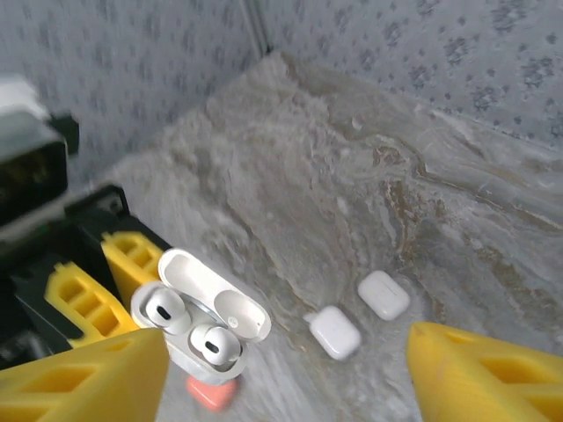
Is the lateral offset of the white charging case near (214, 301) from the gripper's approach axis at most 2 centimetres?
no
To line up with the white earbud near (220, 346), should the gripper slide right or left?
left
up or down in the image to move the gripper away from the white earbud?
up
